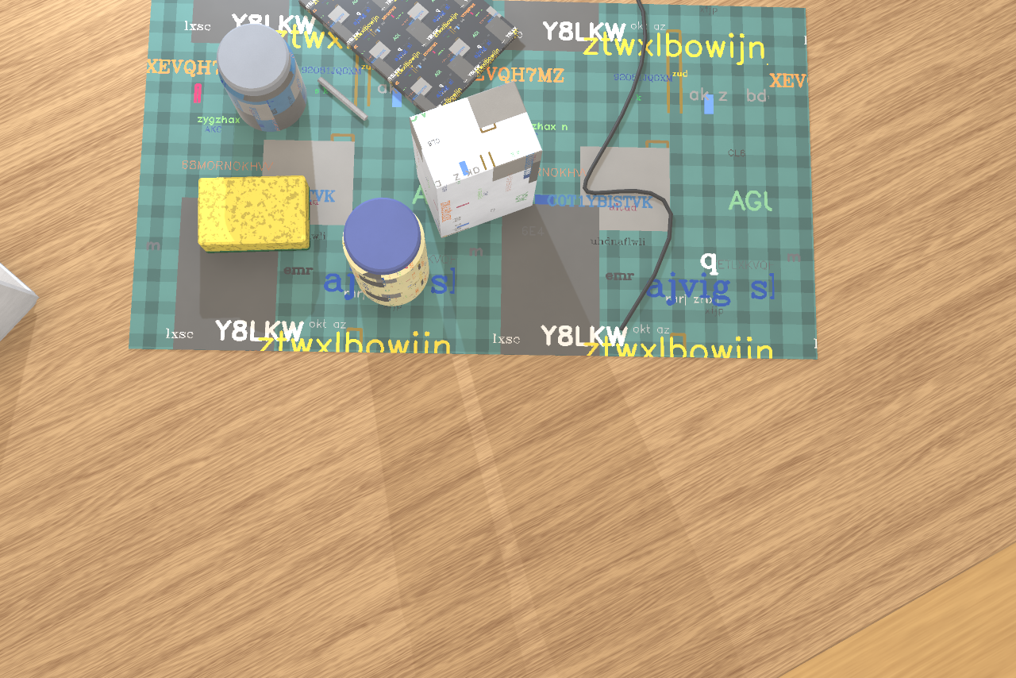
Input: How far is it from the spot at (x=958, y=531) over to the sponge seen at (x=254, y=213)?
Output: 0.716 m.
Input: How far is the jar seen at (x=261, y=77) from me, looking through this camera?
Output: 1.026 m.
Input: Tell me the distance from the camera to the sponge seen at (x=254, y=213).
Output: 1.076 m.
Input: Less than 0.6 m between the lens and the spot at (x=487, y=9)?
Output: No.
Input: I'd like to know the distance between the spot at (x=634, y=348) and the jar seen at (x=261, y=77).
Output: 0.419 m.
